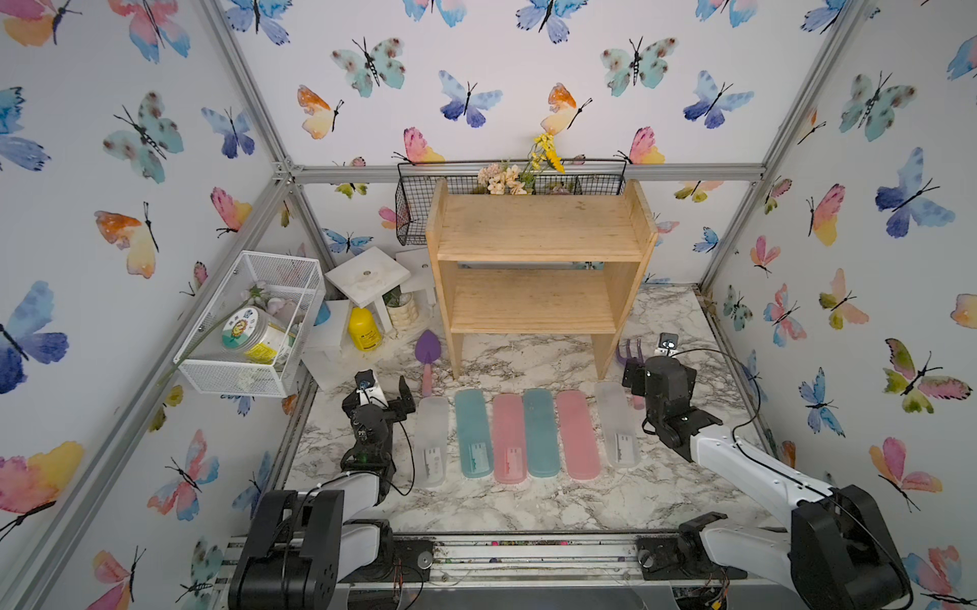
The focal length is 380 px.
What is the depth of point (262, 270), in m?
0.79
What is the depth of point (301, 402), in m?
1.03
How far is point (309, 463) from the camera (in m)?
0.88
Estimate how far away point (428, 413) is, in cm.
97.1
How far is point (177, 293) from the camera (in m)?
0.69
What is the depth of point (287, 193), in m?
0.95
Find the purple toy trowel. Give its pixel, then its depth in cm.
(428, 346), 109.4 cm
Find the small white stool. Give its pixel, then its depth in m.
(366, 278), 0.942 m
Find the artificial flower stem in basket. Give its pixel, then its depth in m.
(270, 304), 0.766 m
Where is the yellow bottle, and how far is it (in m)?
(364, 330), 0.994 m
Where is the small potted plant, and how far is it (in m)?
(401, 307), 1.065 m
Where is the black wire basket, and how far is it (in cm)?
(411, 198), 98.7 cm
